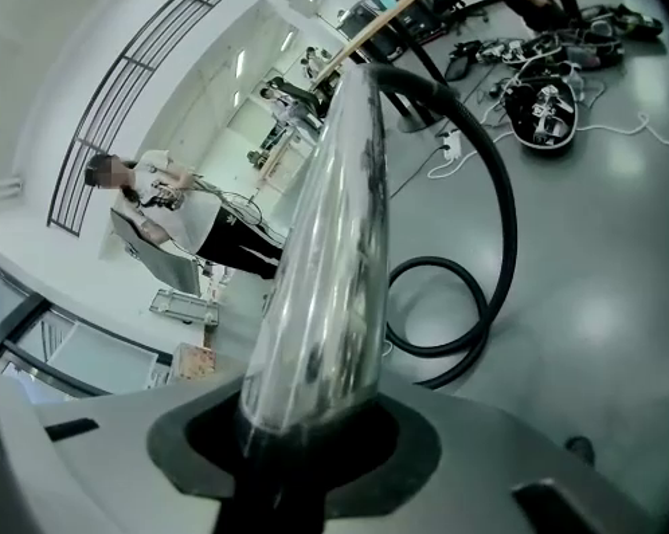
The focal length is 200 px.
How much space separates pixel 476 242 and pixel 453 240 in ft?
0.33

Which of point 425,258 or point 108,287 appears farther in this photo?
point 108,287

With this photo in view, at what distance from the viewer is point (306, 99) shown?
2121mm

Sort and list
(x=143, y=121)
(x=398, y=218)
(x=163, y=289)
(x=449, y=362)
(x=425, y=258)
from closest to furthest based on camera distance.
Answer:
(x=449, y=362) < (x=425, y=258) < (x=398, y=218) < (x=143, y=121) < (x=163, y=289)

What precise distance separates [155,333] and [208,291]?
5.305 feet

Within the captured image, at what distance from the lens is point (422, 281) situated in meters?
0.90

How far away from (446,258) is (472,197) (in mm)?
323

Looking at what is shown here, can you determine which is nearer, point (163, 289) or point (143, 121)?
point (143, 121)

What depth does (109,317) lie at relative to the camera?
5.366ft

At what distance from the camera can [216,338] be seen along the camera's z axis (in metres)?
2.61

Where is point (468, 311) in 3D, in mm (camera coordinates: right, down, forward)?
(502, 163, 705)

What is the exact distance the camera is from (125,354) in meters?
1.71

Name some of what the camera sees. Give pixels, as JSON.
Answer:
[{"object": "black hose", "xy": [505, 228]}]

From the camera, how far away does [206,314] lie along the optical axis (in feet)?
9.75

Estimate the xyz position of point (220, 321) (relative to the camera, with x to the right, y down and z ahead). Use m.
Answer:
(-1.755, 0.865, 2.798)

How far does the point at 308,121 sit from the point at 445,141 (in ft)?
10.45

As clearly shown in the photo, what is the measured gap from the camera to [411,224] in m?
1.08

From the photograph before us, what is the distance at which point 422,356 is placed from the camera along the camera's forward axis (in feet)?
2.44
